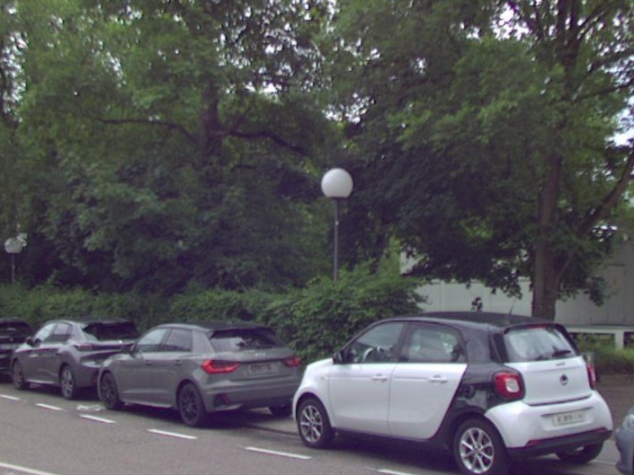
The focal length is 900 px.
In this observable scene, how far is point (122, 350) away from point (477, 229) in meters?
12.3

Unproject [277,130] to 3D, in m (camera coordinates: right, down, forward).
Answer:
(-1.04, -2.63, 22.98)

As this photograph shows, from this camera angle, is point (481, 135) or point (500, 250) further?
point (500, 250)

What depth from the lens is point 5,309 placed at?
2712 centimetres

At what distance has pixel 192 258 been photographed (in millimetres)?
20196

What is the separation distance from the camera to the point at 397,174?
1773 cm

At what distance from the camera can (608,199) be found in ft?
63.1

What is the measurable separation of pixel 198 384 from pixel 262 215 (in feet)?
37.9

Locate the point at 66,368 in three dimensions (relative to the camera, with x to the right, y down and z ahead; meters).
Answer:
(-4.61, 2.34, 16.08)

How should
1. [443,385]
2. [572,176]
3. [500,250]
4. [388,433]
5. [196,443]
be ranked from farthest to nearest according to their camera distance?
1. [500,250]
2. [572,176]
3. [196,443]
4. [388,433]
5. [443,385]

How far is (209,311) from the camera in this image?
17.7 m

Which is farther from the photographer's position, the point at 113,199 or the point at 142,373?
the point at 113,199

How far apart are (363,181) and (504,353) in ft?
36.5

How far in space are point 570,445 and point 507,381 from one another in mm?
809

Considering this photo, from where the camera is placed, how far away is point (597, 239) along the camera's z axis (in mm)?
19611

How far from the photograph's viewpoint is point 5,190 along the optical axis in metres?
28.6

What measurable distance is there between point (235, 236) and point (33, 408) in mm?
6878

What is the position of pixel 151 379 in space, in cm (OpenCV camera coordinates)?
(-244, 202, 1291)

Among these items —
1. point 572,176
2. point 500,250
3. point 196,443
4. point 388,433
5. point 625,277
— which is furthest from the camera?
point 625,277

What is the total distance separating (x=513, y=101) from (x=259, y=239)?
9.71 metres

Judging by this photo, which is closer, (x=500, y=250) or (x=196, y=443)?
(x=196, y=443)

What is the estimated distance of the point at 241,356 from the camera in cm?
1202

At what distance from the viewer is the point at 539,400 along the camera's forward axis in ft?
27.4
